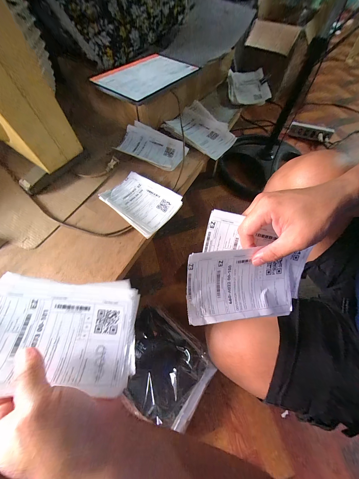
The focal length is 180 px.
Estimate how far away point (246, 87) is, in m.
0.546
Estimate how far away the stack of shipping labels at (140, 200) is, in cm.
37.1
